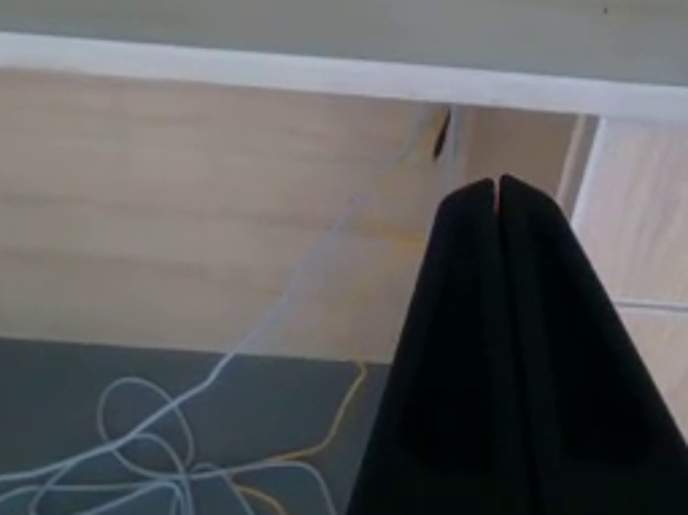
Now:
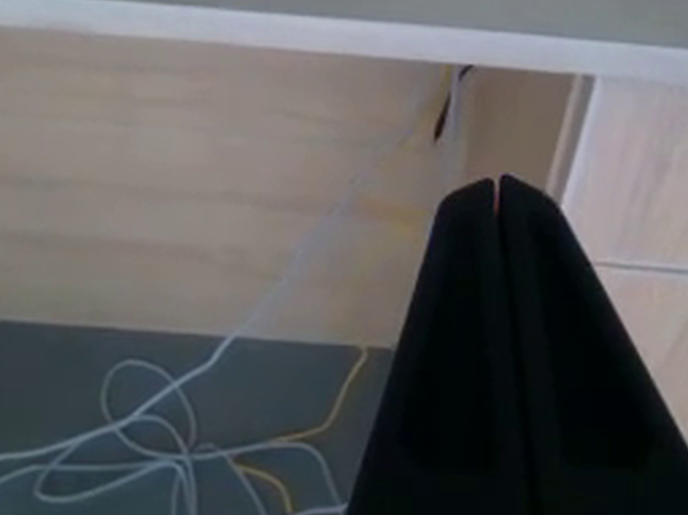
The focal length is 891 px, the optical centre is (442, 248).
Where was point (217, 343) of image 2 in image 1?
[216, 360]
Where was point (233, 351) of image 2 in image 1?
[232, 369]
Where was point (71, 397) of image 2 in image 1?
[67, 415]
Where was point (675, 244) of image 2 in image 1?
[683, 281]
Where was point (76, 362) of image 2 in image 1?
[72, 380]
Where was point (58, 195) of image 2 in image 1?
[52, 212]
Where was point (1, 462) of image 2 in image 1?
out of view
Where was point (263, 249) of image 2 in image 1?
[260, 266]
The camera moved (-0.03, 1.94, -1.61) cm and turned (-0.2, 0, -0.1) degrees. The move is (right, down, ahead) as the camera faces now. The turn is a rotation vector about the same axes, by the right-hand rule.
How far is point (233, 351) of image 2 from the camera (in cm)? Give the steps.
Same point in image 1: (232, 369)
Lens distortion: small
Without the rotation = (232, 369) rotated by (0.2, 0, 0.1) degrees = (232, 365)
Disparity in y = 365 - 351 = 14 px
Pixels from centre = 365 - 248 = 117 px
Depth = (focal length × move down - pixels from centre × move ahead) / disparity = (891 × 1.94 - 117 × (-1.61)) / 14 = (1728.54 - (-188.37)) / 14 = 1916.91 / 14 = 136.9 cm
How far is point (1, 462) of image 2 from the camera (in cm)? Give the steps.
Same point in image 1: out of view, so can't triangulate
Depth ≈ 124.8 cm
